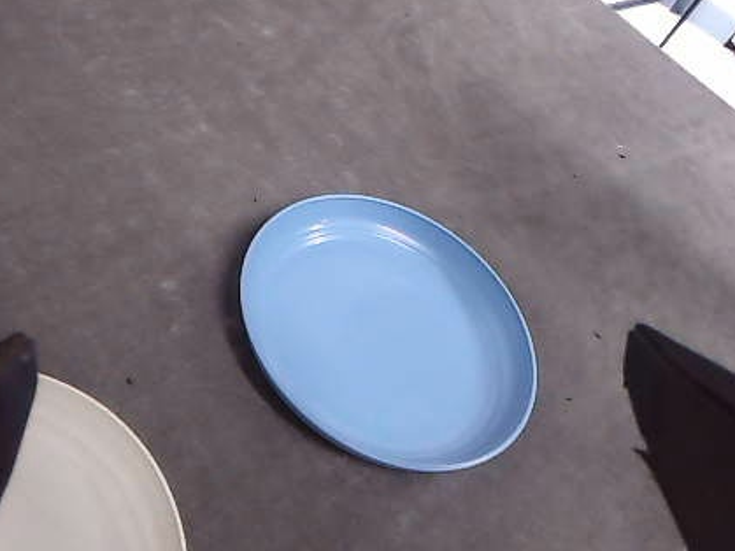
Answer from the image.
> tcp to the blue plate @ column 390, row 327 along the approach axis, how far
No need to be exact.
About 34cm, forward only.
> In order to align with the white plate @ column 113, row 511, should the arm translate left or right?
Looks like left.
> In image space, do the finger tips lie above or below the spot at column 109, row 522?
The finger tips appear above the spot at column 109, row 522 in the photo.
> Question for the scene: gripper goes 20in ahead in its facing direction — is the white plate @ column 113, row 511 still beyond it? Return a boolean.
false
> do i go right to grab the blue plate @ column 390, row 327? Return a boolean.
true
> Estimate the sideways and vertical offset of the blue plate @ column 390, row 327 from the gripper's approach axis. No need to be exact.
It's 3cm to the right and 21cm down in the gripper's frame.
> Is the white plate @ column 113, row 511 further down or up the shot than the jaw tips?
In the shot, the white plate @ column 113, row 511 appears further down.
